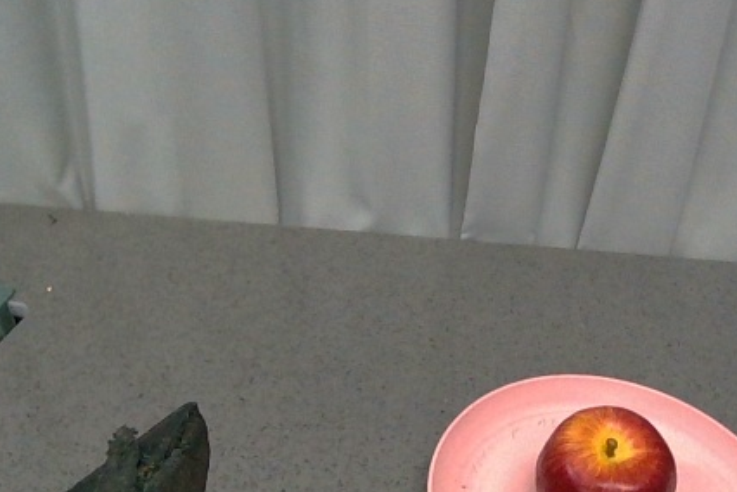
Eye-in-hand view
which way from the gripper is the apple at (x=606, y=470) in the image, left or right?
right

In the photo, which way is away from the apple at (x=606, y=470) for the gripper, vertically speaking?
up

